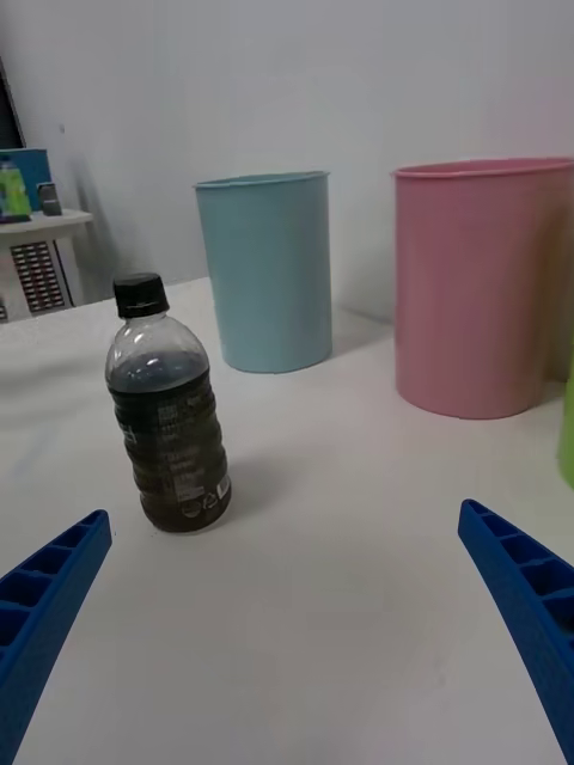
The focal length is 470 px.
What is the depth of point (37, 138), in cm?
236.9
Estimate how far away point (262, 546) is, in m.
0.329
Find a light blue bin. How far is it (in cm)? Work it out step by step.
Location: (268, 256)
Edges: (211, 277), (329, 270)
Size in pixels = sqrt((329 - 211)**2 + (277 - 270)**2) = 118 px
Physical size ~ 14.2 cm
Distance from the camera = focal length * physical size / size in pixels = 470 * 14.2 / 118 = 56.6 cm
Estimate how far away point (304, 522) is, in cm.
34.8
